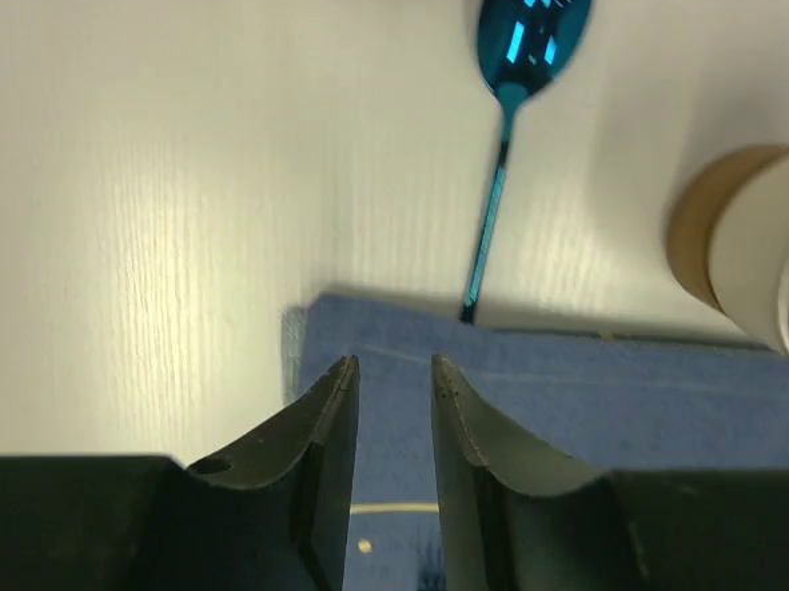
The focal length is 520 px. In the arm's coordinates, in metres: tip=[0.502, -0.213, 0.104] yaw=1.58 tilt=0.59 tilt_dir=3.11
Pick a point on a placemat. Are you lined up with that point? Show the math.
Placemat: pixel (622, 382)
Going straight down, the gripper lands at: (390, 294)
Gap right in the image: about 0.106 m
Gap up in the image: about -0.041 m
Image right, in the arm's axes = (cos(yaw), sin(yaw)) = (cos(1.58), sin(1.58)) = (-0.009, 1.000)
Image up, in the arm's axes = (-sin(yaw), cos(yaw)) = (-1.000, -0.009)
Move = gap right * image right + gap up * image up = 0.106 * (-0.009, 1.000) + (-0.041) * (-1.000, -0.009) = (0.040, 0.106) m
Goal = tip + move = (0.502, -0.213) + (0.040, 0.106) = (0.542, -0.107) m
Distance to move = sqrt(0.040^2 + 0.106^2) = 0.113 m
Lined up (within 0.02 m)? 0.113 >= 0.02, so no
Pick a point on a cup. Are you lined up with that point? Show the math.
Cup: pixel (744, 240)
Going straight down, the gripper lands at: (390, 294)
Gap right in the image: about 0.114 m
Gap up in the image: about 0.032 m
Image right, in the arm's axes = (cos(yaw), sin(yaw)) = (cos(1.58), sin(1.58)) = (-0.009, 1.000)
Image up, in the arm's axes = (-sin(yaw), cos(yaw)) = (-1.000, -0.009)
Move = gap right * image right + gap up * image up = 0.114 * (-0.009, 1.000) + 0.032 * (-1.000, -0.009) = (-0.033, 0.114) m
Goal = tip + move = (0.502, -0.213) + (-0.033, 0.114) = (0.469, -0.099) m
Distance to move = sqrt((-0.033)^2 + 0.114^2) = 0.119 m
Lined up (within 0.02 m)? 0.119 >= 0.02, so no
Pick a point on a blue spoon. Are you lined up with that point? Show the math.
Blue spoon: pixel (530, 35)
Going straight down, the gripper lands at: (390, 294)
Gap right in the image: about 0.050 m
Gap up in the image: about 0.101 m
Image right, in the arm's axes = (cos(yaw), sin(yaw)) = (cos(1.58), sin(1.58)) = (-0.009, 1.000)
Image up, in the arm's axes = (-sin(yaw), cos(yaw)) = (-1.000, -0.009)
Move = gap right * image right + gap up * image up = 0.050 * (-0.009, 1.000) + 0.101 * (-1.000, -0.009) = (-0.101, 0.049) m
Goal = tip + move = (0.502, -0.213) + (-0.101, 0.049) = (0.401, -0.164) m
Distance to move = sqrt((-0.101)^2 + 0.049^2) = 0.112 m
Lined up (within 0.02 m)? 0.112 >= 0.02, so no
